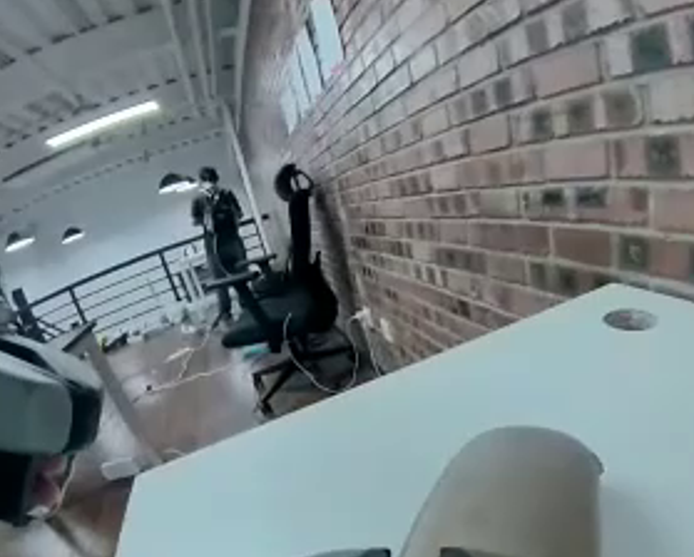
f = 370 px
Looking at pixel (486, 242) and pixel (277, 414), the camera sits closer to pixel (486, 242).
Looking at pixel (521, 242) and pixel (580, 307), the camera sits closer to pixel (580, 307).
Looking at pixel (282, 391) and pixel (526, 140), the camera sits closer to pixel (526, 140).
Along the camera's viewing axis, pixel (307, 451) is 27.8 cm out.
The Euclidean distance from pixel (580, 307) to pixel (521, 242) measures 24.9 cm.
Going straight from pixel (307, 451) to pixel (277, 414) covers 170.5 cm.
